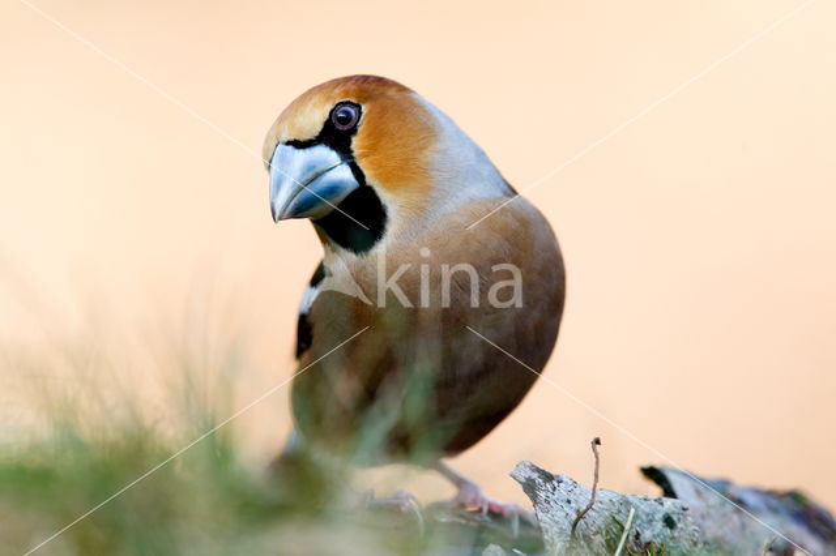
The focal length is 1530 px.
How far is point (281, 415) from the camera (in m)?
0.22
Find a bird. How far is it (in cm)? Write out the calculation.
Location: (408, 282)
Edges: (365, 75), (463, 505)
Size in the image = √((463 - 365)² + (505 - 75)²) = 441 px
Actual size ≈ 9.5 cm
Depth = focal length · actual size / size in the image = 1530 · 9.5 / 441 = 33.0 cm
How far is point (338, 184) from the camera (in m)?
0.33
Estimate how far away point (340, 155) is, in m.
0.33
